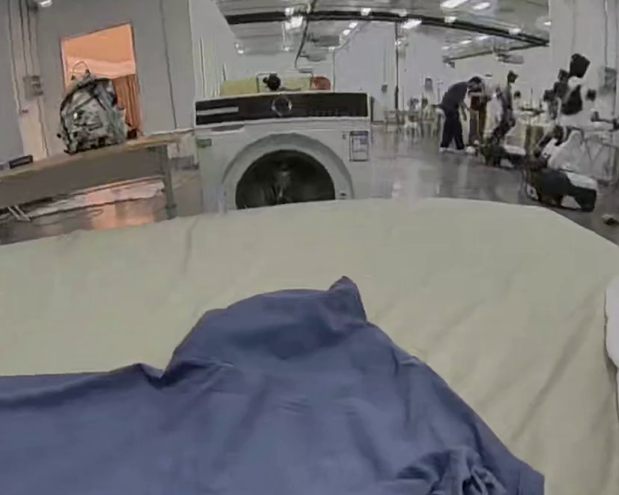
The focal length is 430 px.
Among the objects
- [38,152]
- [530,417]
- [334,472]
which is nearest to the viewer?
[334,472]

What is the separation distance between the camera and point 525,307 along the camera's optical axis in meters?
0.471

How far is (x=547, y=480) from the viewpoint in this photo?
0.764 feet

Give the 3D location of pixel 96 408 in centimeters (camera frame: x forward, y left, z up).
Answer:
(31.6, 18.5, -12.9)

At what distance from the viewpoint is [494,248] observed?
0.672 meters

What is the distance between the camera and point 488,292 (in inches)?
20.02

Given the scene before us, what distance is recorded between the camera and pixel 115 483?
0.241 meters

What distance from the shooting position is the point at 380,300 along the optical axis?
49.0 centimetres

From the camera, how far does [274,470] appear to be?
0.834 feet

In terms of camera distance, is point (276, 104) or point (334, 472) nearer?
point (334, 472)

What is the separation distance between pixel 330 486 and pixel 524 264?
504mm

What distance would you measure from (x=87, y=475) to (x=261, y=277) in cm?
35.0

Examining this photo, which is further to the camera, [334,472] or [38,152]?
[38,152]

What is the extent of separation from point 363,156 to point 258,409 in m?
1.279

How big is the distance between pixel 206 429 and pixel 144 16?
6758mm

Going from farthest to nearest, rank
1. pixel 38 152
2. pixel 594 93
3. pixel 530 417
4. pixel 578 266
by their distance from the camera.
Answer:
pixel 38 152
pixel 594 93
pixel 578 266
pixel 530 417

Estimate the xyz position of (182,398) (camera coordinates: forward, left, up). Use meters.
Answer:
(0.323, 0.105, -0.121)

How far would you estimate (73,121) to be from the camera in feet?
4.377

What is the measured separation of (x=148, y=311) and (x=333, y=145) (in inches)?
43.45

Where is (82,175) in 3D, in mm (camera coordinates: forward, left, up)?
(1258, 715, 271)

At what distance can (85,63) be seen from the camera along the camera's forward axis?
5843 millimetres

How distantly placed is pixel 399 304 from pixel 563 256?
1.275 feet

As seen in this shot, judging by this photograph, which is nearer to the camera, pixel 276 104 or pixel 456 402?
pixel 456 402
